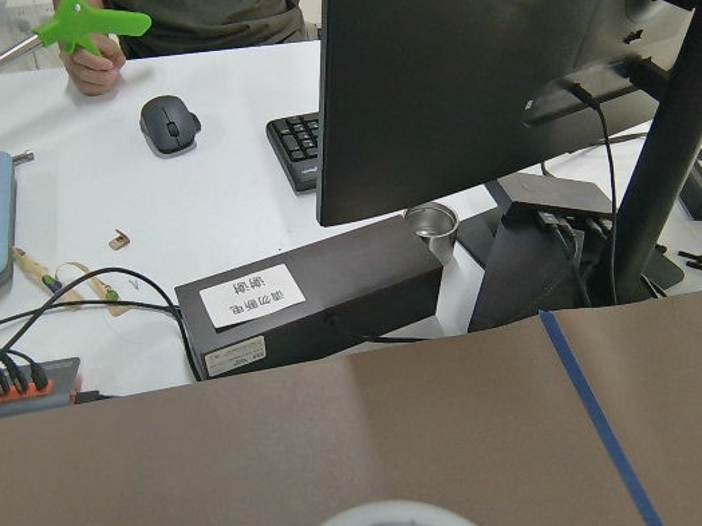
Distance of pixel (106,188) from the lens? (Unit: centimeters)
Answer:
73.9 centimeters
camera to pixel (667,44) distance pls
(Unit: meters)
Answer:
0.524 meters
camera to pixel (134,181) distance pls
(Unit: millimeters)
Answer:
748 millimeters
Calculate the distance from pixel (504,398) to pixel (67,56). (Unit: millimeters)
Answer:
727 millimeters
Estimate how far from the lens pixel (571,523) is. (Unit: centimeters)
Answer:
36.5 centimeters
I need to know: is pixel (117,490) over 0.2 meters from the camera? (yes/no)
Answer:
Yes
